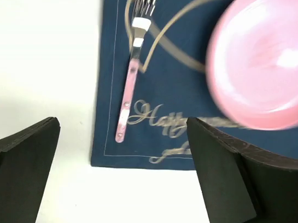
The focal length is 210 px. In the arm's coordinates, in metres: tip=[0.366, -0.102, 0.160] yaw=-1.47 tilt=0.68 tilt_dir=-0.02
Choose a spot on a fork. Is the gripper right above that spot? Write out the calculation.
Fork: pixel (131, 81)
Where the gripper would land: (116, 87)
Gap right in the image ≈ 0.021 m
Gap up in the image ≈ 0.009 m
Image right, in the arm's axes = (cos(yaw), sin(yaw)) = (cos(-1.47), sin(-1.47)) = (0.101, -0.995)
Image up, in the arm's axes = (-sin(yaw), cos(yaw)) = (0.995, 0.101)
Move = gap right × image right + gap up × image up = 0.021 × (0.101, -0.995) + 0.009 × (0.995, 0.101) = (0.011, -0.020) m
Target = tip + move = (0.366, -0.102) + (0.011, -0.020) = (0.377, -0.122) m
Distance to move = √(0.011² + (-0.020)²) = 0.023 m
Lined up (within 0.02 m)? 0.023 ≥ 0.02, so no
